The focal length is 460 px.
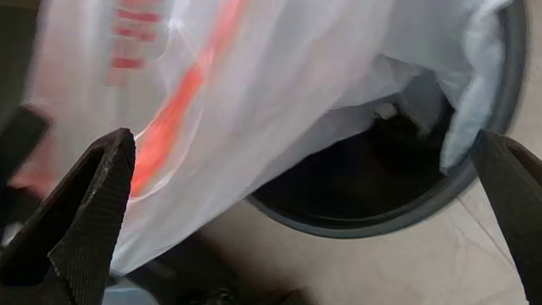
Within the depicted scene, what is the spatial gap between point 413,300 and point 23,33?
0.61 metres

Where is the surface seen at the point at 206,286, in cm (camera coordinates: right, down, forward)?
(-7.9, 16.7, 55.8)

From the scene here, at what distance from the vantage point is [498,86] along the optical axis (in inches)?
10.49

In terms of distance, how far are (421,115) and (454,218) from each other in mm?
127

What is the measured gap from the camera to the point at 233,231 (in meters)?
0.73

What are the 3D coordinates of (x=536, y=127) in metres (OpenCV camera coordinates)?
(0.277, -0.026, 0.465)

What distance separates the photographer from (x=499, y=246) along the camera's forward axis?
1.654 ft

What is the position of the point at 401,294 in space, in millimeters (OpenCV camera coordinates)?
(172, 186, 583)

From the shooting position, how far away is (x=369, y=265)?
604 mm

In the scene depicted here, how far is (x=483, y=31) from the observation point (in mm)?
253

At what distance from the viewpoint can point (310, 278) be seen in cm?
66.2

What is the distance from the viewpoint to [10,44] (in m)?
0.59

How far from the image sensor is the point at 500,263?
0.51 meters

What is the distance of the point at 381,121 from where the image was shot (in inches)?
21.70
